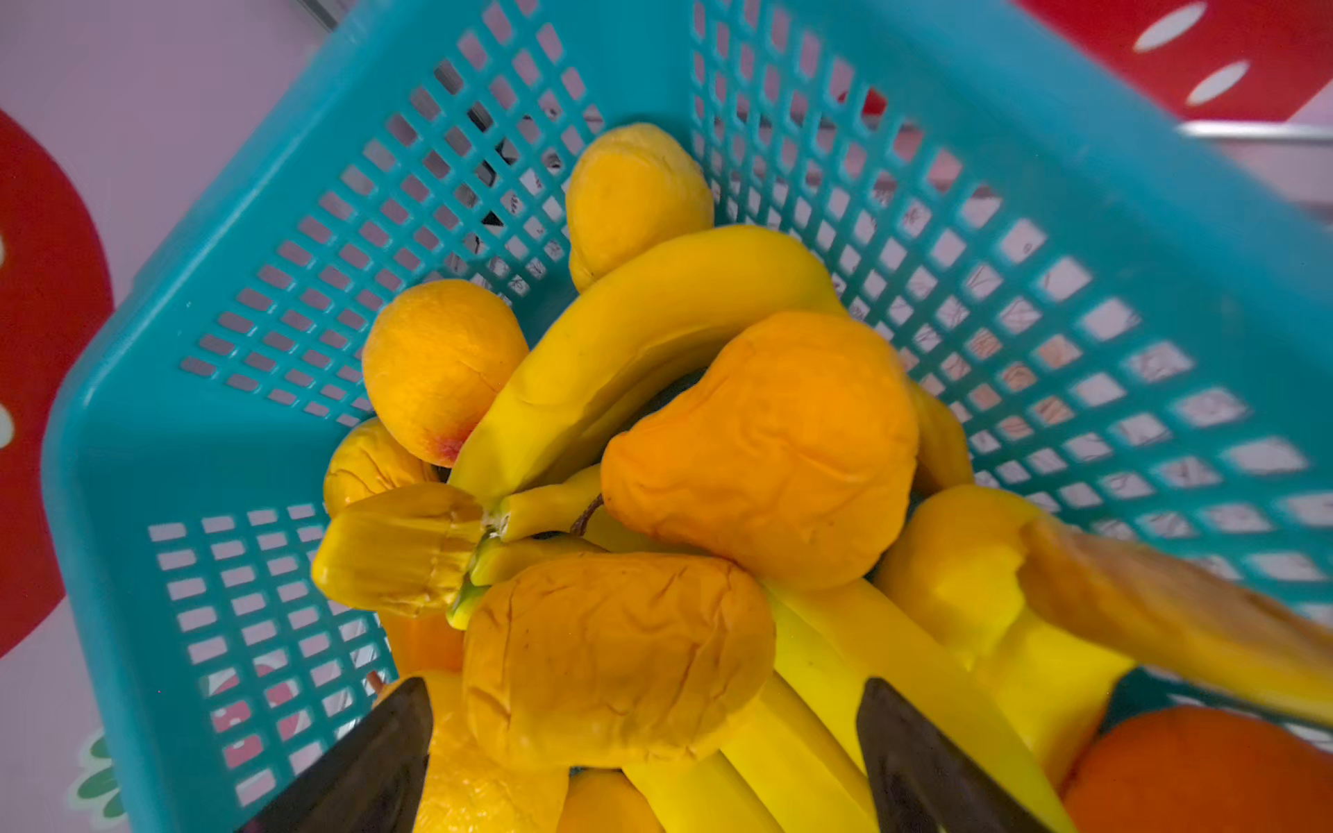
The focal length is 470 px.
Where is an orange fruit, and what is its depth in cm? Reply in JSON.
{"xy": [1191, 768], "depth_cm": 9.8}
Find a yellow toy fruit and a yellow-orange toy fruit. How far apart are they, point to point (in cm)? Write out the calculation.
Yellow toy fruit: pixel (446, 348), depth ≈ 16.3 cm
Yellow-orange toy fruit: pixel (766, 473), depth ≈ 10.6 cm
Offset across the image ≈ 10.4 cm
Depth offset = 16.3 − 10.6 = 5.7 cm
Straight-line distance = √(offset across the image² + depth offset²) = √(10.4² + 5.7²) = 11.9 cm
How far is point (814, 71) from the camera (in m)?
0.111
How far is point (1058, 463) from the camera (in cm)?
12.4
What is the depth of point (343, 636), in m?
0.185
